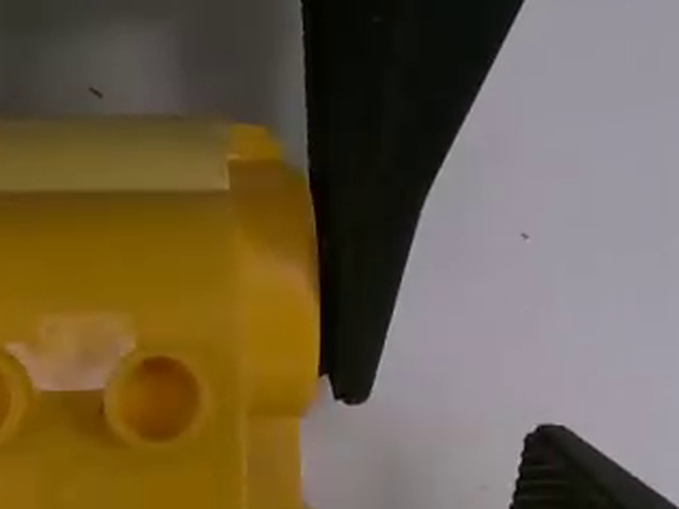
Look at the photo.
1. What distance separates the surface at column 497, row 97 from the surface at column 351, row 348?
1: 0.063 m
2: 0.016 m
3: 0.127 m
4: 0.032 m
1
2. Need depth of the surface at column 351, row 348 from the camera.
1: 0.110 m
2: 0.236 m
1
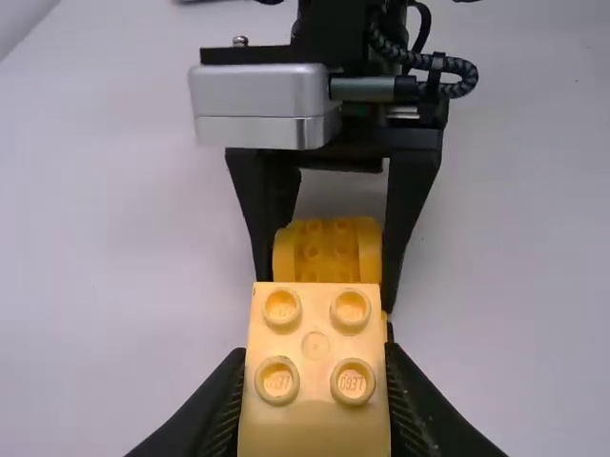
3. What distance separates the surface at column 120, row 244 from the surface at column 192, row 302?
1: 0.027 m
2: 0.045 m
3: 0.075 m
3
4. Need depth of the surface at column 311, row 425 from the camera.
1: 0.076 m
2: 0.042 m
1
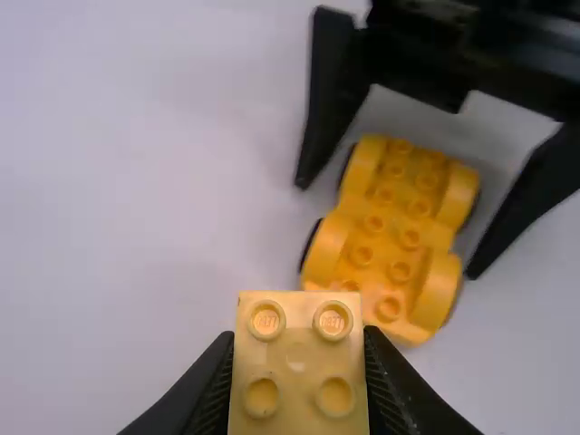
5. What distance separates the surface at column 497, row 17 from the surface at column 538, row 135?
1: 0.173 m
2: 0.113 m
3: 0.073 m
2
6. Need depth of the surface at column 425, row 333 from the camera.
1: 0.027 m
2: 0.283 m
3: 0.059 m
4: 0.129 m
4
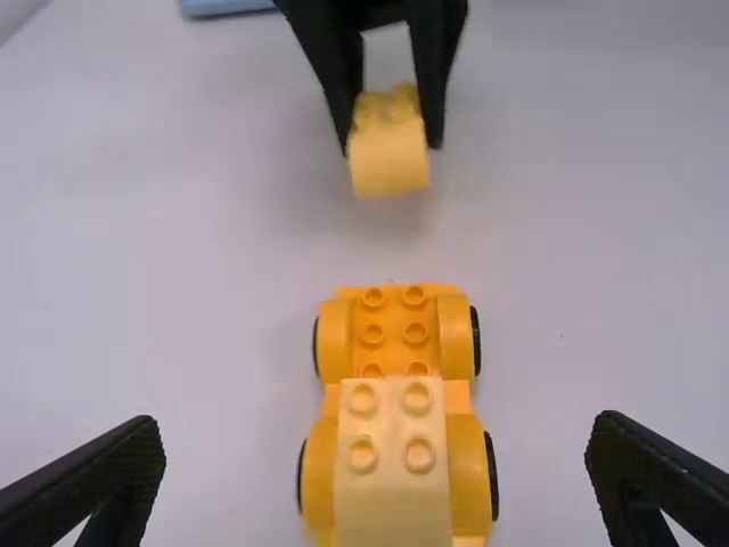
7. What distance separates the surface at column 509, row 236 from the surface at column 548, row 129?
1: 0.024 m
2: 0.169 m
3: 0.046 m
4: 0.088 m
4
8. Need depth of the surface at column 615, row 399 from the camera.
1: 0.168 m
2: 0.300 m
1
